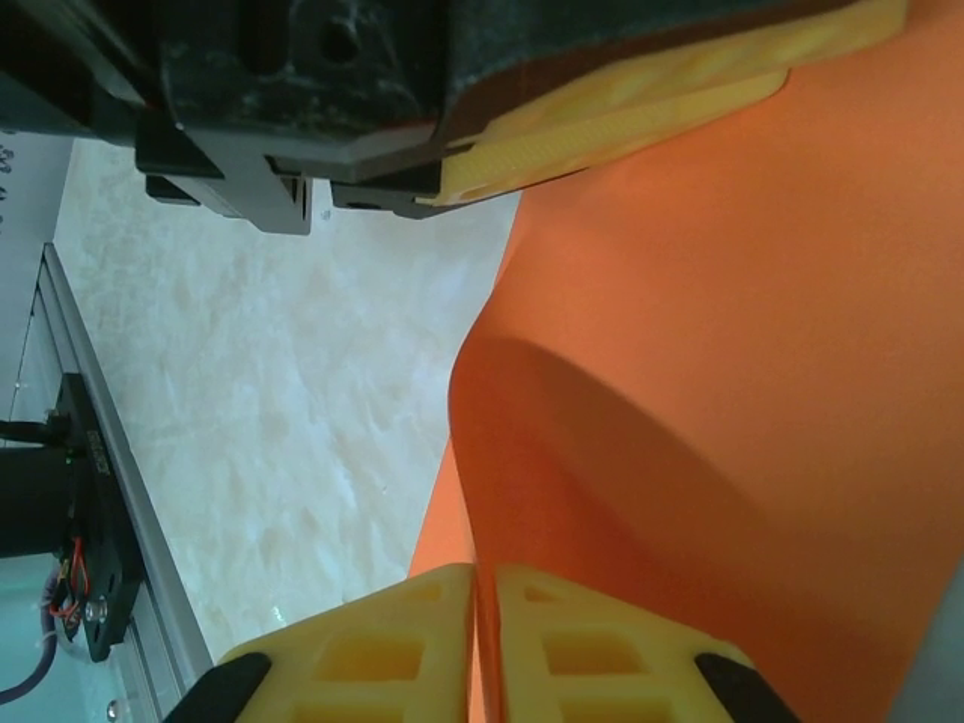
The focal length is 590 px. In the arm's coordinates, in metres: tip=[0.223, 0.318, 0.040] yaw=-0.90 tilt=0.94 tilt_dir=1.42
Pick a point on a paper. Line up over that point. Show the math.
Paper: at (723, 333)
Where the gripper would land: (573, 573)
Gap right in the picture ≈ 0.031 m
Gap up in the picture ≈ 0.041 m
Picture right, in the arm's axes = (cos(yaw), sin(yaw)) = (cos(-0.90), sin(-0.90)) = (0.622, -0.783)
Picture up, in the arm's axes = (-sin(yaw), cos(yaw)) = (0.783, 0.622)
Move = gap right × picture right + gap up × picture up = 0.031 × (0.622, -0.783) + 0.041 × (0.783, 0.622) = (0.051, 0.001) m
Goal = tip + move = (0.223, 0.318) + (0.051, 0.001) = (0.274, 0.319) m
Distance to move = √(0.051² + 0.001²) = 0.051 m
Lined up already (within 0.02 m)? 0.051 ≥ 0.02, so no
